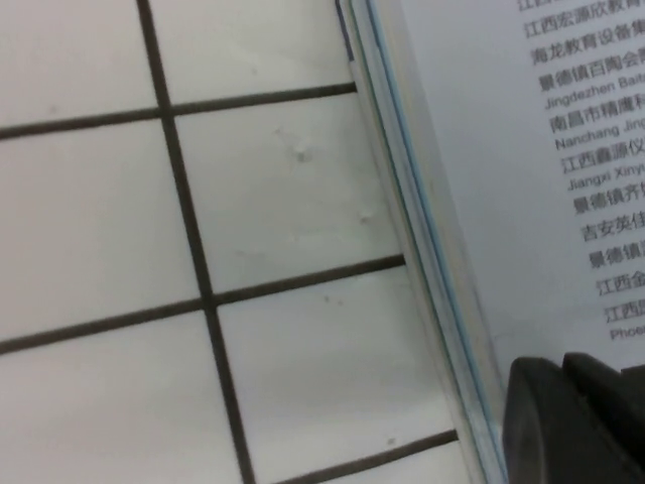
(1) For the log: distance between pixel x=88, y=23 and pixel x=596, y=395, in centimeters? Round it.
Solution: 14 centimeters
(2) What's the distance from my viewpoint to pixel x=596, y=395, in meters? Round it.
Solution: 0.09 meters
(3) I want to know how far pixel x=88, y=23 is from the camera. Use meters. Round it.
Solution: 0.16 meters
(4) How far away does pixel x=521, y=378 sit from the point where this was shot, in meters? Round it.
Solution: 0.11 meters
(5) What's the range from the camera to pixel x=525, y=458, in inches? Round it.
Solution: 4 inches
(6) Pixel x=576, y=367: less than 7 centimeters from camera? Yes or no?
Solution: No
